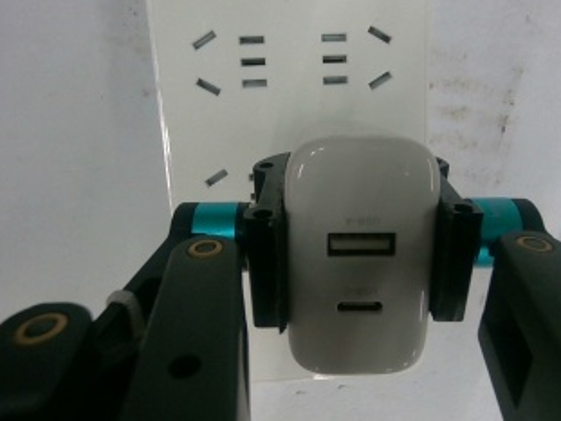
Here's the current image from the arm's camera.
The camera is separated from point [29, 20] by 15 centimetres.
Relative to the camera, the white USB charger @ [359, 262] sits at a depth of 8 centimetres.
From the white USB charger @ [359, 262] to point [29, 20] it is 15 centimetres.
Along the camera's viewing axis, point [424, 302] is 9 centimetres out.
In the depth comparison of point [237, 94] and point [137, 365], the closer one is point [137, 365].
